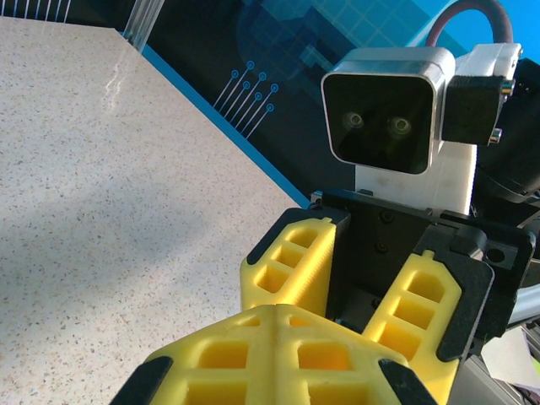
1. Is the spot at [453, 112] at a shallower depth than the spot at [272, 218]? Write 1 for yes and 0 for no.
1
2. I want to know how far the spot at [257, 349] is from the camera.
Approximately 6.6 centimetres.
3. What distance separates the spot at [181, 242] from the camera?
45.1 centimetres from the camera.
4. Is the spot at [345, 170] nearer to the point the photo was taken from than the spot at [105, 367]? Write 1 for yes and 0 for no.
0
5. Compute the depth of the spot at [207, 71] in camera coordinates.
75.8 centimetres or so.
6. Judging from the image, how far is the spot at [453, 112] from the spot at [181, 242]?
Just about 39.5 centimetres.
